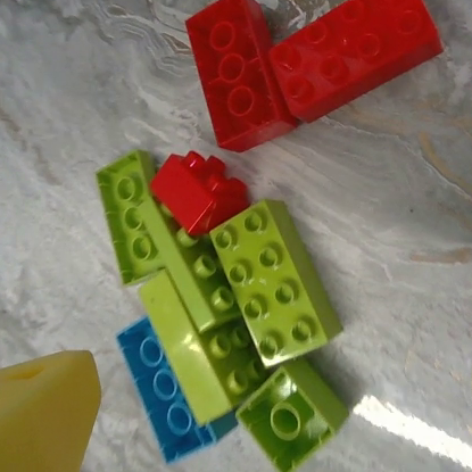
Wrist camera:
1. If you reflected this image in a mirror held along its bottom edge, would the reflection show the small red studded plastic brick near column 190, row 184 to the left or right of the red lego near column 379, row 33?
left
2. Which would be the incorrect pick if the instruction was 'take the one on the right in this view', the small red studded plastic brick near column 190, row 184 or the red lego near column 379, row 33?
the small red studded plastic brick
